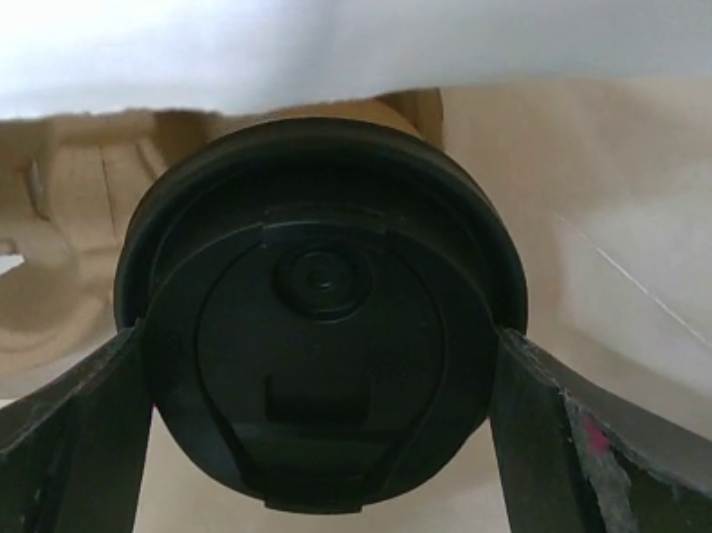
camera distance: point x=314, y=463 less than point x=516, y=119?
yes

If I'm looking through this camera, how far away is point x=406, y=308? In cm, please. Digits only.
13.4

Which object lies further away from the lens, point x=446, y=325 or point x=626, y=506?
point x=446, y=325

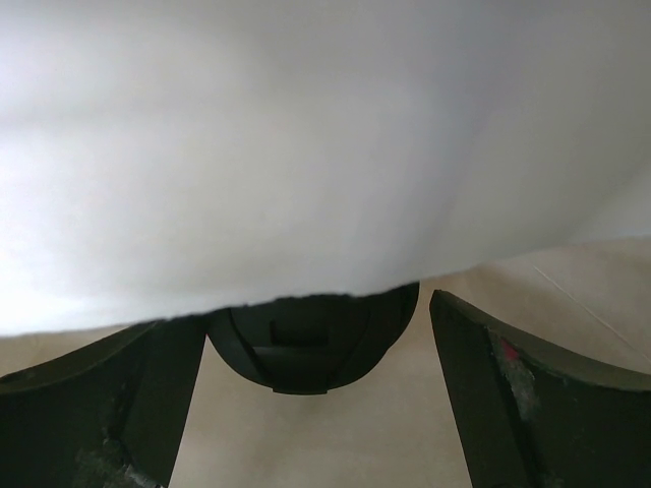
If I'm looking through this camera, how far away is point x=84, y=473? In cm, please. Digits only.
7.5

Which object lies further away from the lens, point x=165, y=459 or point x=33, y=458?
point x=165, y=459

